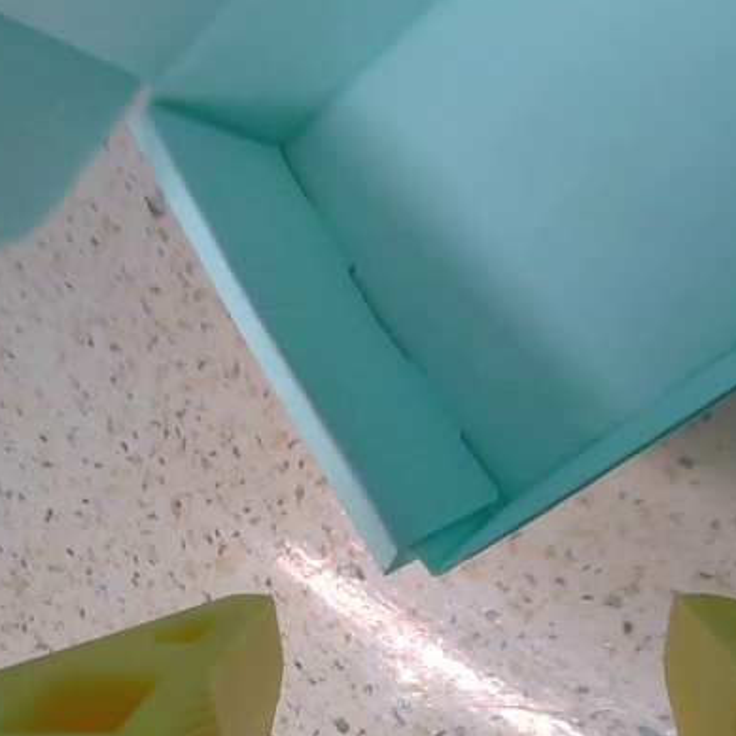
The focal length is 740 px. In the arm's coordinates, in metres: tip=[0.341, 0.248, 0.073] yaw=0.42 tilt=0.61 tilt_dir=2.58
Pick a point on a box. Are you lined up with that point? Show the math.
Box: pixel (523, 169)
Spot straight below the gripper: (581, 537)
Error right in the image ~ -0.010 m
Error up in the image ~ 0.076 m
Image right, in the arm's axes = (cos(yaw), sin(yaw)) = (cos(0.42), sin(0.42)) = (0.913, 0.408)
Image up, in the arm's axes = (-sin(yaw), cos(yaw)) = (-0.408, 0.913)
Move = error right * image right + error up * image up = -0.010 * (0.913, 0.408) + 0.076 * (-0.408, 0.913) = (-0.040, 0.065) m
New position = tip + move = (0.341, 0.248) + (-0.040, 0.065) = (0.301, 0.313) m
Length of the move = sqrt((-0.040)**2 + 0.065**2) = 0.076 m
Lined up (within 0.02 m)? 0.076 >= 0.02, so no
